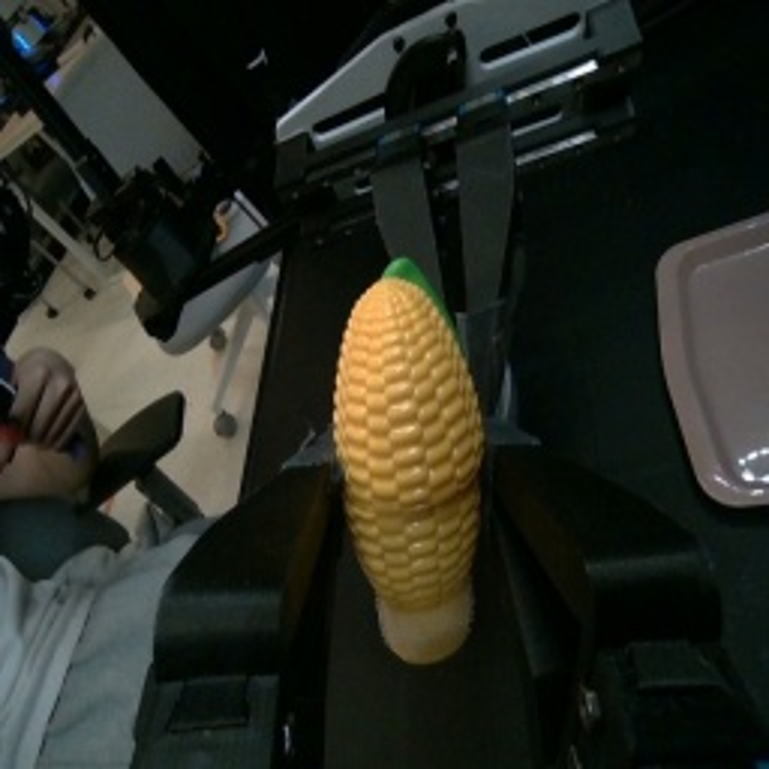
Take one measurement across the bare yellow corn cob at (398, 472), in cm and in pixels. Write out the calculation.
Physical span ≈ 3.1 cm
Edges: (348, 480), (478, 460)
Apparent span = √((478 - 348)² + (480 - 460)²) = 132 px
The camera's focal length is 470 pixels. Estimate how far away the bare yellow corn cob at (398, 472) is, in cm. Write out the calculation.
Distance from the camera = focal length · physical span / apparent span = 470 · 3.1 / 132 = 11.0 cm
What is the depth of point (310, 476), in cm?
10.7
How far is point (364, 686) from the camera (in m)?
0.334
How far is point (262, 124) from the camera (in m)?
0.796
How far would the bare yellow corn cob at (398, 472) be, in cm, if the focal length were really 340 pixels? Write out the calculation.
Distance from the camera = focal length · physical span / apparent span = 340 · 3.1 / 132 = 8.0 cm
